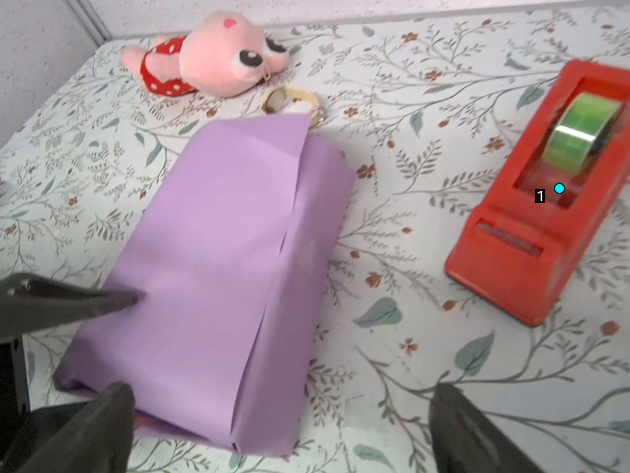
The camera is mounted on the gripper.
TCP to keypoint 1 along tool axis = 12.3 centimeters
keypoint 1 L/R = right
